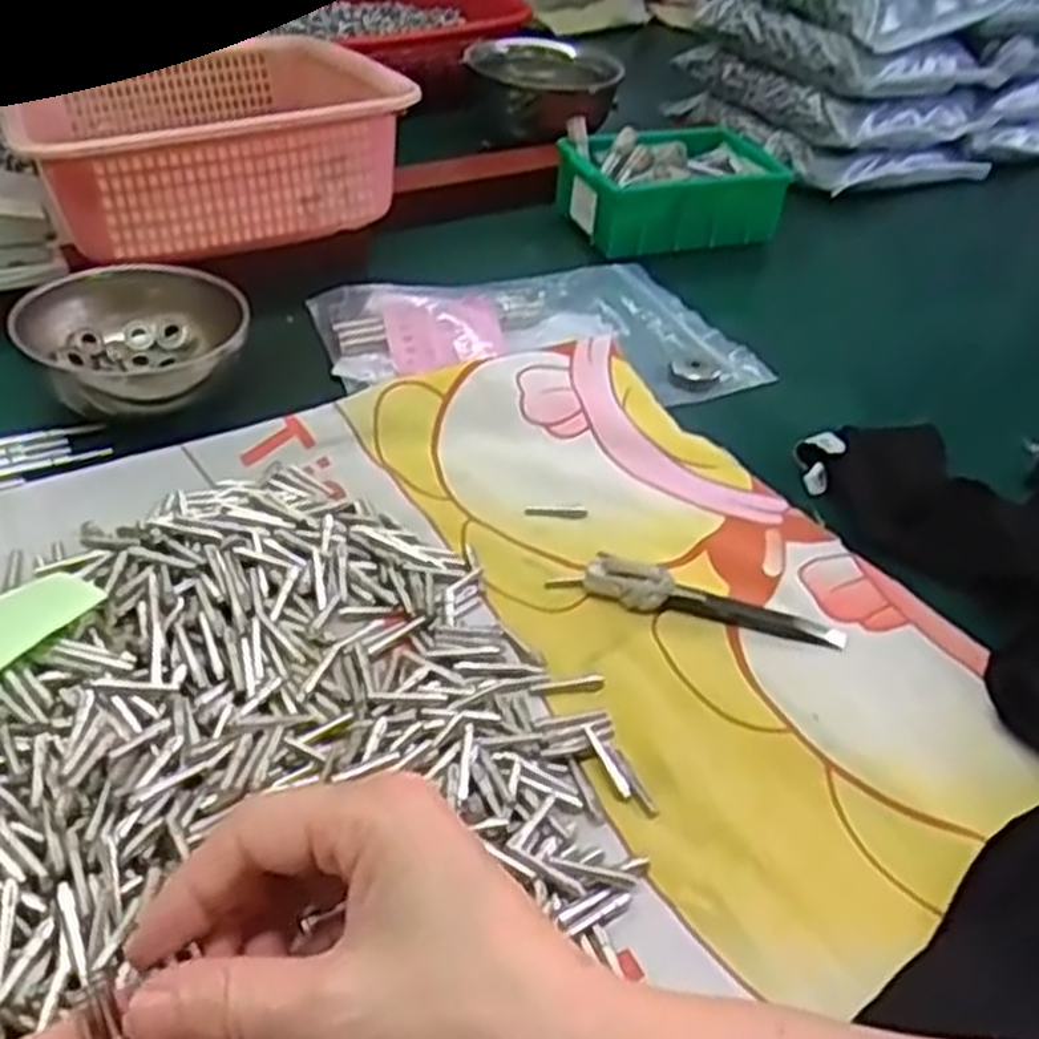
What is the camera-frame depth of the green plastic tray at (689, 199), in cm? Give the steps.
Edges: (555, 198), (792, 179)
Actual span across the view ≈ 17.1 cm
Span in the image = √((792 - 555)² + (198 - 179)²) = 238 px
Focal length ≈ 1060 px
Depth = focal length × actual span / span in the image = 1060 × 17.1 / 238 = 76.2 cm
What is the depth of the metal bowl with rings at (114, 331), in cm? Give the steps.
Edges: (7, 334), (249, 328)
Actual span across the view ≈ 12.0 cm
Span in the image = √((249 - 7)² + (334 - 328)²) = 242 px
Depth = focal length × actual span / span in the image = 1060 × 12.0 / 242 = 52.6 cm
